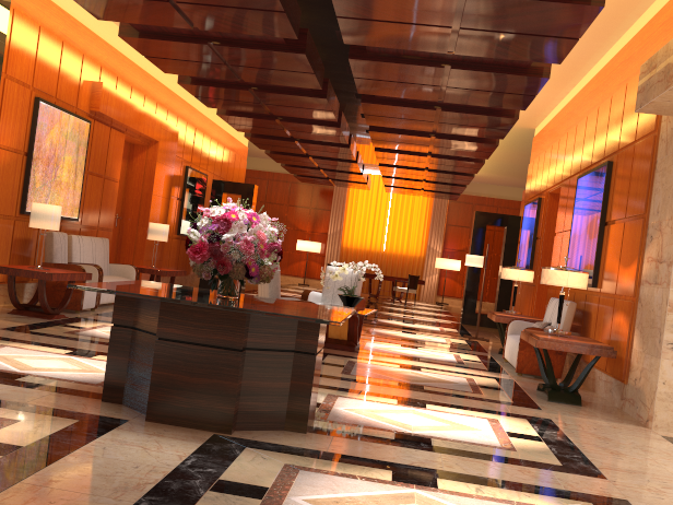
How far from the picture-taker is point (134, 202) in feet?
56.0

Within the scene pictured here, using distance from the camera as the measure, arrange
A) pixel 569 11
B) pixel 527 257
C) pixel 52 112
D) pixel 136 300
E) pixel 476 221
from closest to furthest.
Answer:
pixel 136 300, pixel 569 11, pixel 52 112, pixel 527 257, pixel 476 221

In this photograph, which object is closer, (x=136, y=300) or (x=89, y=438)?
(x=89, y=438)

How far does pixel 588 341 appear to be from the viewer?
31.3 feet

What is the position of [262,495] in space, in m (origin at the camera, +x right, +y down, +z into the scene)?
(-0.33, 1.09, 4.32)

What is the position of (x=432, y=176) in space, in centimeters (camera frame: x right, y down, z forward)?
(225, -180, 2313)

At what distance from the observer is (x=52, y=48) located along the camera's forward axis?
474 inches

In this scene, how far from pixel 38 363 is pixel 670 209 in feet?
18.1

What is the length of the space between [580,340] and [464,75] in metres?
3.25

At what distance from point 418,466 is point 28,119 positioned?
7.93 metres

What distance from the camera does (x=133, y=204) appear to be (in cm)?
1705

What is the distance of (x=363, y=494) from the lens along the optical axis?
4620 millimetres

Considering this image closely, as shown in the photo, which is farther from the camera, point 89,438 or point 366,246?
point 366,246

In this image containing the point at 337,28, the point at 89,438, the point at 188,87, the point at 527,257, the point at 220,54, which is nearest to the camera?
the point at 89,438

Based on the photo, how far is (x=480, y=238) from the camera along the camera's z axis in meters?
21.5

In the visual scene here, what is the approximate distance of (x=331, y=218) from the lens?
33.1 m

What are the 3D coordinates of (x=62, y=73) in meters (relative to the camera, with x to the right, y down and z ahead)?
(-3.59, -2.35, 12.48)

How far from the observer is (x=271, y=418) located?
5.89m

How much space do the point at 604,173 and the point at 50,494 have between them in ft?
29.1

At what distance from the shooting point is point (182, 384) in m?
5.61

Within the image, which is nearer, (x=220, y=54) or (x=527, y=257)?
(x=220, y=54)

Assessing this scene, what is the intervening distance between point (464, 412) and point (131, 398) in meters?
3.00

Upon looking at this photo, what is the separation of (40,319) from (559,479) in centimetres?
658
